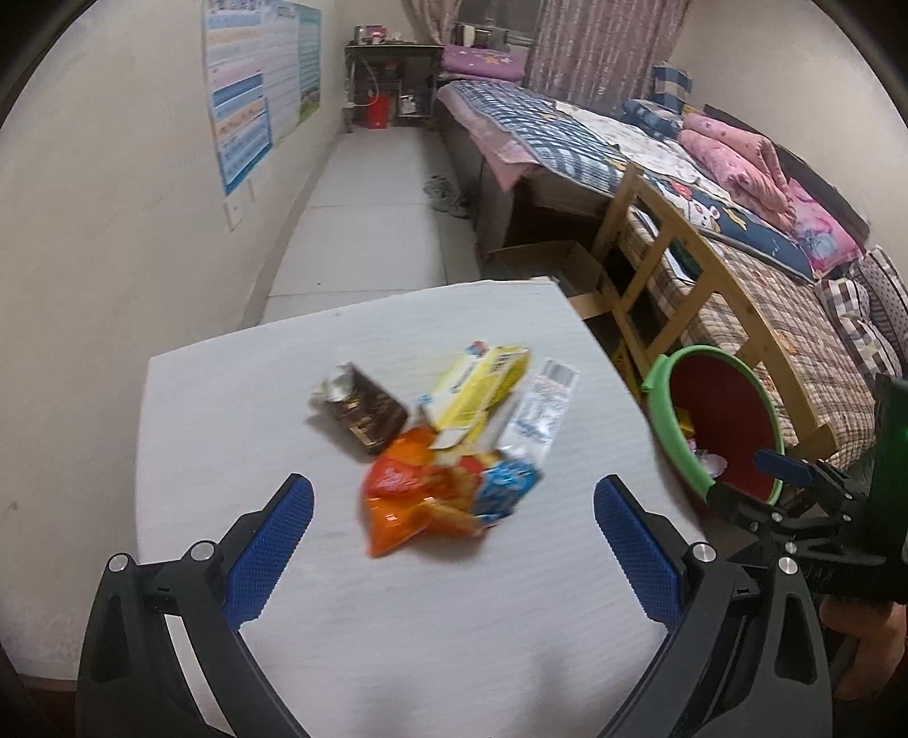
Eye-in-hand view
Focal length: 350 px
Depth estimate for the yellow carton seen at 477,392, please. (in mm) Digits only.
298
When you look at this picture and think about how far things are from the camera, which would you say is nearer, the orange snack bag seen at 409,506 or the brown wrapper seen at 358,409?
orange snack bag
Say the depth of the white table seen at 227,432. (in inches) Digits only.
11.0
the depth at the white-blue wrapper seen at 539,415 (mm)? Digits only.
274
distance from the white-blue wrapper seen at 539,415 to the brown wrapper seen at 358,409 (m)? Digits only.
0.154
